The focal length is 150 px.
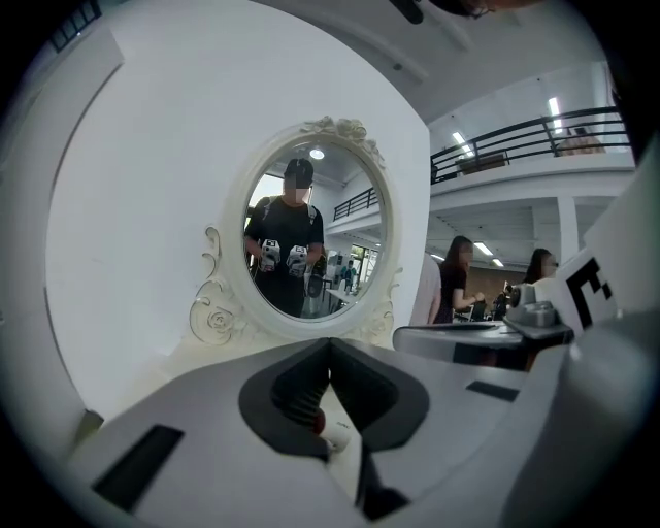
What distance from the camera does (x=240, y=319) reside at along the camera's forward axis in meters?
0.350

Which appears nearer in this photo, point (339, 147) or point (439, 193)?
point (339, 147)

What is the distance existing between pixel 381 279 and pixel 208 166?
0.594 meters

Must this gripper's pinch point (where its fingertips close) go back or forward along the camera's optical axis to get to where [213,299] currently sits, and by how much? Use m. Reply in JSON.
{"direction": "forward", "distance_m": 0.210}

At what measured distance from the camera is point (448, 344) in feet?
0.271

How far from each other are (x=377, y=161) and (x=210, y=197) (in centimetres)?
50.0

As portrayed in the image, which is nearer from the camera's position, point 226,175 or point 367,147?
point 226,175

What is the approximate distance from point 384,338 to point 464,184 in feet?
8.261

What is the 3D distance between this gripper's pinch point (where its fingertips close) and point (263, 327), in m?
0.341

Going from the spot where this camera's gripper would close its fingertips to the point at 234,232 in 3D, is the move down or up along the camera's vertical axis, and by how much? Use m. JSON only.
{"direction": "up", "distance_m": 0.123}

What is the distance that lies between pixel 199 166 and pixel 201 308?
35.0 cm

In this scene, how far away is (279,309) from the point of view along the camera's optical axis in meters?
0.407

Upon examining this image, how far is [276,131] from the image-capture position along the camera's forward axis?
333 mm

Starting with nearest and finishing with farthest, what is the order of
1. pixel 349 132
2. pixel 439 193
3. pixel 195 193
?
pixel 195 193
pixel 349 132
pixel 439 193

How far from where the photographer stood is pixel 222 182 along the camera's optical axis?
304 millimetres

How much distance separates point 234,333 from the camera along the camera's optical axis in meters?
0.345

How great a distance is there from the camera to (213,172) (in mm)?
294

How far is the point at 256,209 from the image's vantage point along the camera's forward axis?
1.171 feet

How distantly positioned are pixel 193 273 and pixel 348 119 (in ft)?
2.011

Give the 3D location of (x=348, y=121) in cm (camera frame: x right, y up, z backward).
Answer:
(5.5, 43.5, -37.7)

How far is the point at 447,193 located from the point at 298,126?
2.702m

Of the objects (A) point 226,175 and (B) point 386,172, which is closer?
(A) point 226,175

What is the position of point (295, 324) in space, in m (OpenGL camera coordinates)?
(-0.097, -0.174, -0.415)

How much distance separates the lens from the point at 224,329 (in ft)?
1.084

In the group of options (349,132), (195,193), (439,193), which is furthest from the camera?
(439,193)

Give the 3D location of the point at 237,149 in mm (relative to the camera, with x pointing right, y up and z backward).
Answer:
(-233, 288, -307)

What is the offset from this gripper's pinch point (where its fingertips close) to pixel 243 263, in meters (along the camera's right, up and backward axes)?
(-0.215, 0.052, -0.236)
